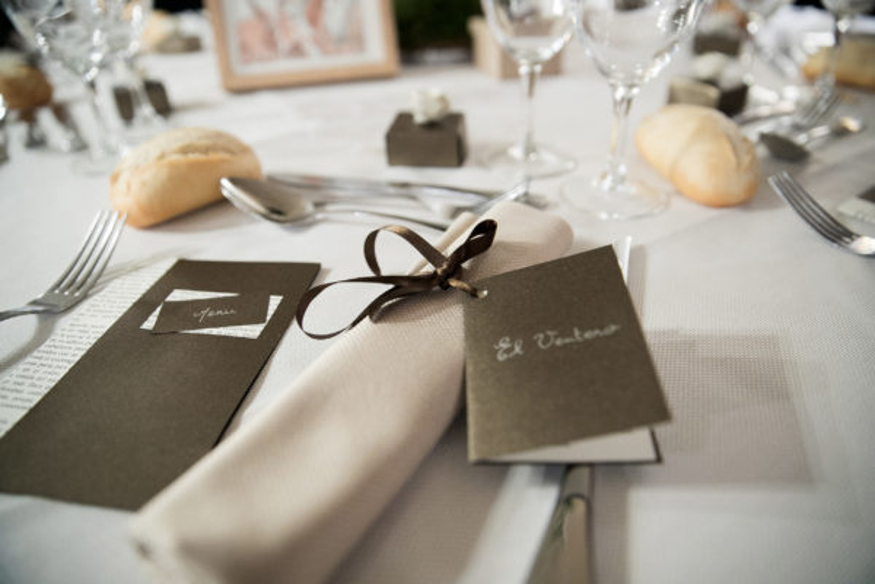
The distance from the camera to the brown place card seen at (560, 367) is 224 mm.
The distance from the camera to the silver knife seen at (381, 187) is 412 mm.
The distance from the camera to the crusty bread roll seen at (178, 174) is 380 mm.
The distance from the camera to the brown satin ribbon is 261 mm.
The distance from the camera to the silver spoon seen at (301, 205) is 394 mm.
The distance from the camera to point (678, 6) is 314 mm.
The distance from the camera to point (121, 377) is 269 mm.
